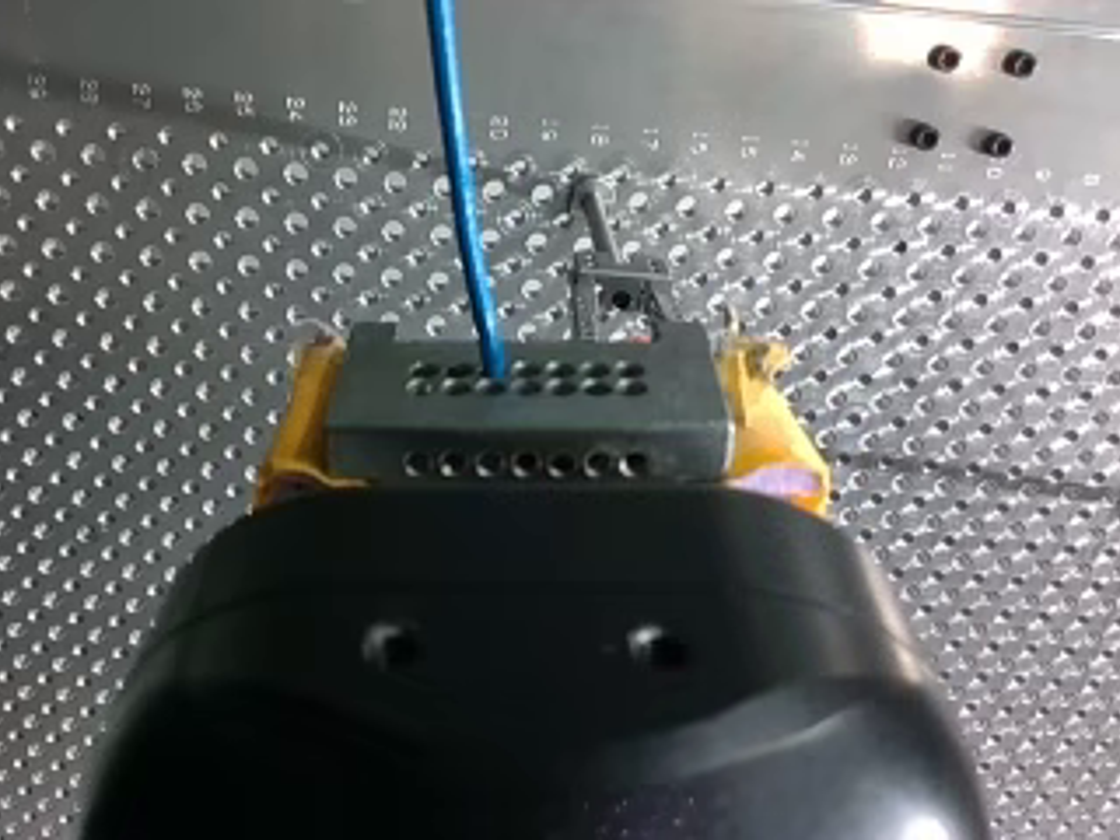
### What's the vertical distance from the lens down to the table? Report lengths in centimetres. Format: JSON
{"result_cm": 42.4}

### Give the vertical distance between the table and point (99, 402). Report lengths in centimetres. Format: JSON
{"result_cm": 0.0}

